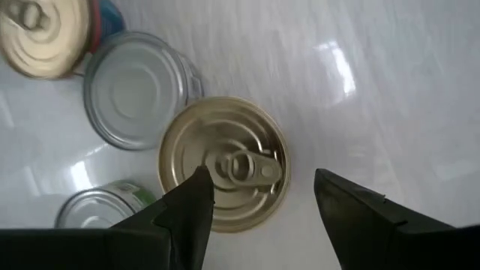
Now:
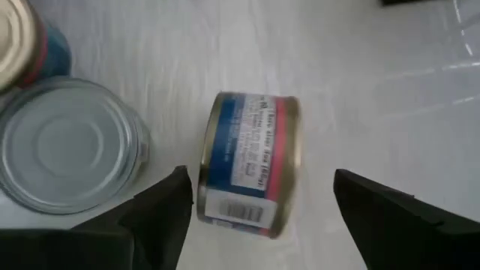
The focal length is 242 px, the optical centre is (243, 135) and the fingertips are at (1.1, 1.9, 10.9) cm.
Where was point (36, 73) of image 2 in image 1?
[98, 38]
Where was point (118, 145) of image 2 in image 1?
[171, 92]
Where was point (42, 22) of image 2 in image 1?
out of view
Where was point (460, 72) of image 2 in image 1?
out of view
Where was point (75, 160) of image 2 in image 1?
[141, 107]
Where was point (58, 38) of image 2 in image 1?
[108, 5]
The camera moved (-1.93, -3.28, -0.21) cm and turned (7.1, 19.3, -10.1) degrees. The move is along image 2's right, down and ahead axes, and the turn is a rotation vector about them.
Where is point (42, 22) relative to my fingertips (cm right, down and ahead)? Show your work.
Match in image 1: out of view, so can't triangulate
Depth by eye ≈ 15.5 cm
Right of the camera ≈ -13.1 cm
Down from the camera ≈ -7.3 cm
Offset = (right, down, depth) - fingertips = (-13.1, -7.3, 15.5) - (1.1, 1.9, 10.9) = (-14.2, -9.2, 4.6) cm
Would closing now pinch that exact spot? no
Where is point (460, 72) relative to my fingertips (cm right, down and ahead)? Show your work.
Match in image 1: out of view, so can't triangulate
Depth by eye ≈ 22.2 cm
Right of the camera ≈ 20.2 cm
Down from the camera ≈ -5.9 cm
Offset = (right, down, depth) - fingertips = (20.2, -5.9, 22.2) - (1.1, 1.9, 10.9) = (19.1, -7.8, 11.3) cm
Would closing now pinch that exact spot? no
